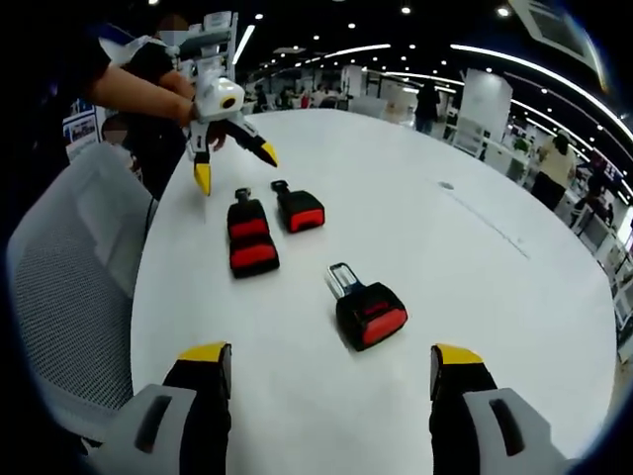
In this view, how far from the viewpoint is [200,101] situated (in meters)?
0.229

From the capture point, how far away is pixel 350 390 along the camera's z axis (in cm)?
13.4

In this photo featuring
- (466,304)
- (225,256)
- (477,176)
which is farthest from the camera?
(477,176)

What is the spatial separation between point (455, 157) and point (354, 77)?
5.658 metres

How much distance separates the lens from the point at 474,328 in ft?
0.550

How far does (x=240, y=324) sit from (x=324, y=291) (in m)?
0.088

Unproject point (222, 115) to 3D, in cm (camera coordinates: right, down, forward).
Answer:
(-16.6, -21.5, 26.8)

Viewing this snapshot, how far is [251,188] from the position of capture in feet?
1.194

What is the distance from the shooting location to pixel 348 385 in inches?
5.41

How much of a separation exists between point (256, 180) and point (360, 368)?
37.1cm

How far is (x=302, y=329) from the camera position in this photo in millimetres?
175

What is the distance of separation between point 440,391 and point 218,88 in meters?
0.402

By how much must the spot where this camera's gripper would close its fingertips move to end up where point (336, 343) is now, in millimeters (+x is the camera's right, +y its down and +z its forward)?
(8, 22, 40)

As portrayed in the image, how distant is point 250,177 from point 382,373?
40.6cm

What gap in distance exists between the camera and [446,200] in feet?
1.212

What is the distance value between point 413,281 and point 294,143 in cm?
55.1

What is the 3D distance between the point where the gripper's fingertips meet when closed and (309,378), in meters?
0.048

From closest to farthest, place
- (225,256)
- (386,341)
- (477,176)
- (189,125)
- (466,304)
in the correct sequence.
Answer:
(386,341) < (466,304) < (225,256) < (189,125) < (477,176)

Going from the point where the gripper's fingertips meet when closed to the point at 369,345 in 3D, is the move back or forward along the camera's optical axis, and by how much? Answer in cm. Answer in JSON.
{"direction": "forward", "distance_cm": 3.2}

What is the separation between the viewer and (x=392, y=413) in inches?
4.62

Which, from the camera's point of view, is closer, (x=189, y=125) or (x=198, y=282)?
(x=198, y=282)

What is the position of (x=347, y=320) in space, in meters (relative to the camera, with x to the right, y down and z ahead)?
(0.020, 0.060, 0.162)

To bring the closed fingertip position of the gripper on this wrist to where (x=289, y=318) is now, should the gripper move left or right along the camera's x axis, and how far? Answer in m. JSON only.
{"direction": "left", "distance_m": 0.034}

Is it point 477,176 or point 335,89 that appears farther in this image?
point 335,89

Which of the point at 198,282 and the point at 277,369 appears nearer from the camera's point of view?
the point at 277,369

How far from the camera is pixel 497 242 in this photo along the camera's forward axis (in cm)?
27.6

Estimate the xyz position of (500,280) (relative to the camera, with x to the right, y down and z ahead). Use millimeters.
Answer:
(252, 49, 214)
